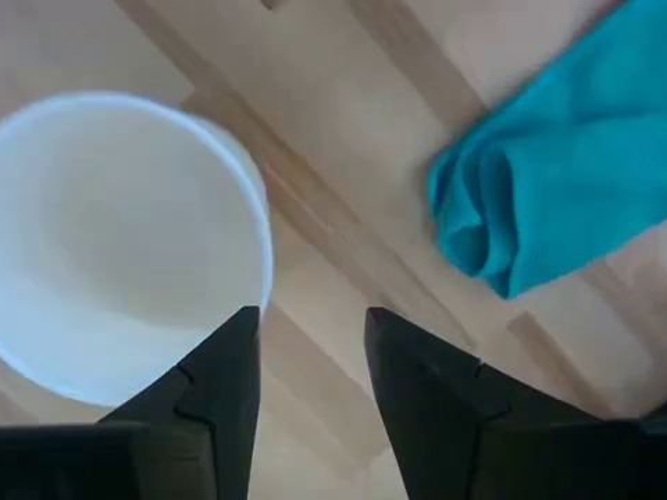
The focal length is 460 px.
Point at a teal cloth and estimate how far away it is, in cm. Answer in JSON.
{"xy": [594, 159], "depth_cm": 18.7}
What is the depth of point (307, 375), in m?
0.234
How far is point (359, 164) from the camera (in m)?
0.205
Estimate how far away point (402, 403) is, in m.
0.086
